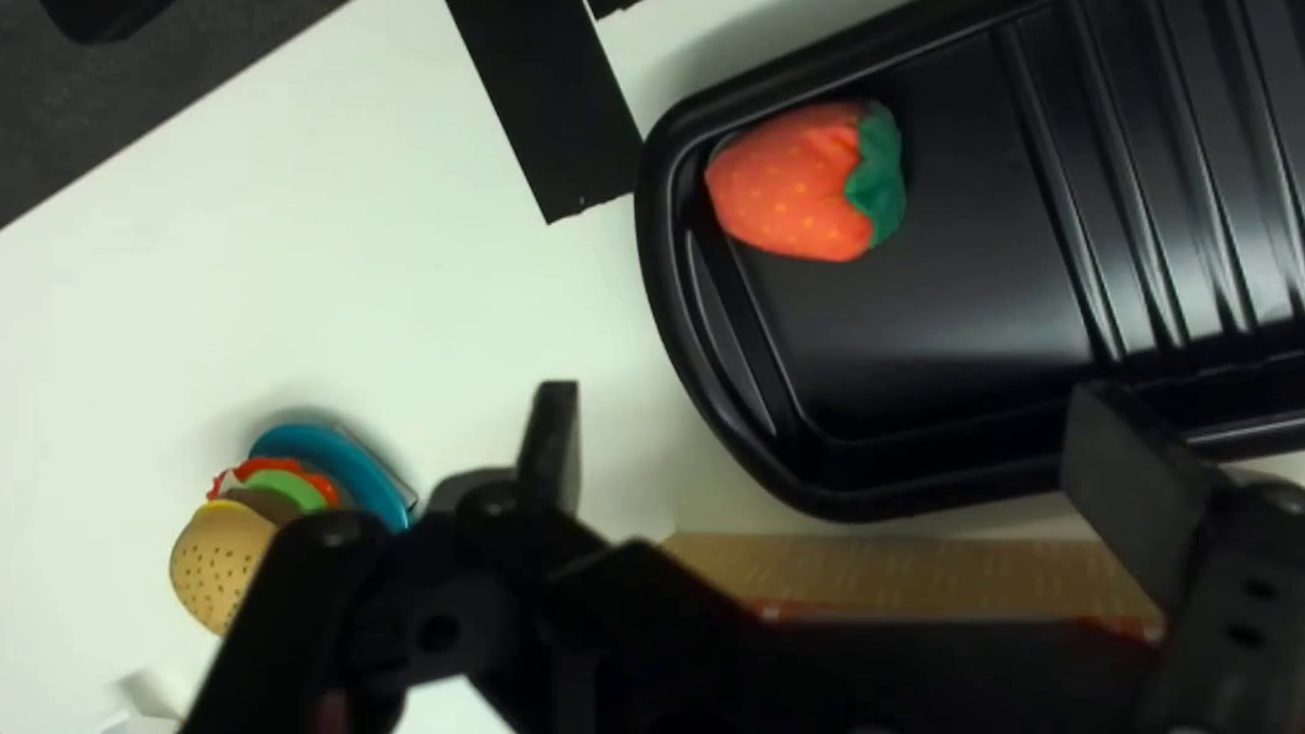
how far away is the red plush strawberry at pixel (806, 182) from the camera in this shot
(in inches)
Approximately 9.7 in.
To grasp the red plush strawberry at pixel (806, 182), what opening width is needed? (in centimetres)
Approximately 5.6 cm.
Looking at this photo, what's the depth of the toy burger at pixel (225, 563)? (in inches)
Approximately 15.0 in.
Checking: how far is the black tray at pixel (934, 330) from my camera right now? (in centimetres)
Approximately 29.9 cm.
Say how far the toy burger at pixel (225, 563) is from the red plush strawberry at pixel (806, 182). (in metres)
Approximately 0.298 m.
